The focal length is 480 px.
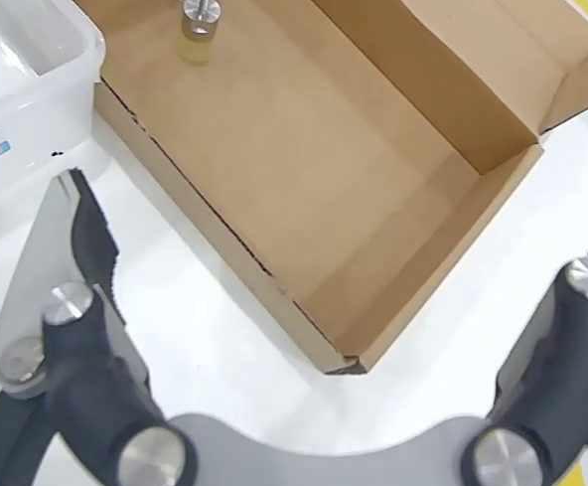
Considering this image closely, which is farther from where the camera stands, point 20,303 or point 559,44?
point 559,44

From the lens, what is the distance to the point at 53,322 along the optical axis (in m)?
0.087

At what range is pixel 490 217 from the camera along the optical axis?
0.987ft

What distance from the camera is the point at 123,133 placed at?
30.9cm

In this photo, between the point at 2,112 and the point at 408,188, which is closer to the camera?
the point at 2,112

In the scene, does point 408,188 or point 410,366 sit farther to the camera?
point 408,188

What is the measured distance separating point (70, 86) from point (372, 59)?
0.834ft

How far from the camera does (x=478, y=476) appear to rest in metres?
0.059

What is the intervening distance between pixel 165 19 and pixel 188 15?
5.1cm

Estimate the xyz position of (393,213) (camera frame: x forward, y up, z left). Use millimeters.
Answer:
(363, 22, -74)

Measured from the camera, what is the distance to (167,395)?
0.968ft

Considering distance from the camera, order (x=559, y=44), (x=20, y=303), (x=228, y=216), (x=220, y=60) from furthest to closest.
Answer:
(x=559, y=44) → (x=220, y=60) → (x=228, y=216) → (x=20, y=303)

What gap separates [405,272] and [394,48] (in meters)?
0.186

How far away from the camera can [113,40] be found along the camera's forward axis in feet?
1.110

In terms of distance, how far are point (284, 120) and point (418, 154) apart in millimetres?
116

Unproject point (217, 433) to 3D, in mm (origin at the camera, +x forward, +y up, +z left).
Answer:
(69, -24, 10)

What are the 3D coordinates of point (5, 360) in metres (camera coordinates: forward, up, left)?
(0.090, -0.019, 0.049)

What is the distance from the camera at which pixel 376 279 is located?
13.58 inches

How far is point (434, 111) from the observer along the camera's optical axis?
1.267ft

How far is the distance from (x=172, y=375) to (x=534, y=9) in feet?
1.633

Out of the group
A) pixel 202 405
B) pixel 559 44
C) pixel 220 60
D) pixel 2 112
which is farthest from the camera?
pixel 559 44

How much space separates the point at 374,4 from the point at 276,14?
8.6 centimetres

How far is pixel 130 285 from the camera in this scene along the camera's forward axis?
0.999 feet
